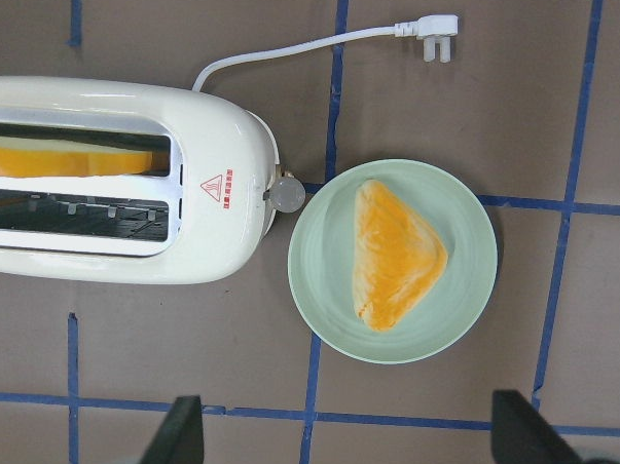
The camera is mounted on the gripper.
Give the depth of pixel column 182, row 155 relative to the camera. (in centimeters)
30.1 cm.
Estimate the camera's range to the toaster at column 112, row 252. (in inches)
12.5 in.
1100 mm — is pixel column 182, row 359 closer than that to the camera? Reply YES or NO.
YES.
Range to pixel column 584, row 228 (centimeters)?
47.5 cm.
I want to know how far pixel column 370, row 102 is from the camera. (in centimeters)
45.2 cm.
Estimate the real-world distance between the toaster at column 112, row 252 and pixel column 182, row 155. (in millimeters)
81 mm.
